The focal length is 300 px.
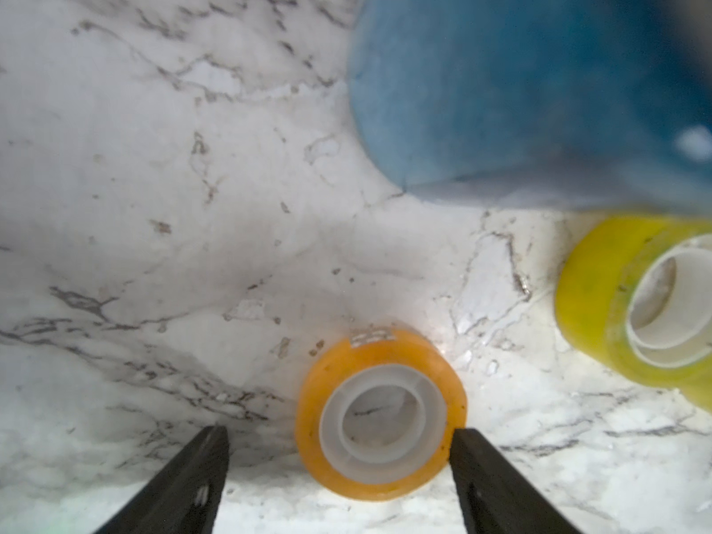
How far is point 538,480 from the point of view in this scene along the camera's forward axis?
11.8 centimetres

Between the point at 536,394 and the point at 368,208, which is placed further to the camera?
the point at 536,394

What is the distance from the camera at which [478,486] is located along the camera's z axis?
77 mm

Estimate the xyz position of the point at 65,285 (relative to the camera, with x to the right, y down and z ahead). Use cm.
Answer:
(-8.5, 0.5, 8.2)

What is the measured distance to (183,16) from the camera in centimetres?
7.4

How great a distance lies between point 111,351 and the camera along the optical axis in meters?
0.087

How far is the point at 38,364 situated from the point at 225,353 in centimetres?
5.6

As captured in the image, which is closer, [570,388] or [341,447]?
[341,447]

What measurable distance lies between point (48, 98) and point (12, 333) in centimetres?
6.4

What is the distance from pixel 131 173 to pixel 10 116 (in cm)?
3.1

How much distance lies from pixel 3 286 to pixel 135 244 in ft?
0.129

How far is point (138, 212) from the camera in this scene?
0.081 m

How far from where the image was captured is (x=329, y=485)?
3.55 inches

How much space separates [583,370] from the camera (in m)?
0.111

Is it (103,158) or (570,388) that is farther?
(570,388)

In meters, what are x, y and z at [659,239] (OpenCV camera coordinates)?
(0.081, -0.007, 0.086)

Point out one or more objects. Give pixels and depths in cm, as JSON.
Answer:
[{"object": "orange tape roll", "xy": [380, 415], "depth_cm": 9.9}]

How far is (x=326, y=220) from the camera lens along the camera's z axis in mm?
89
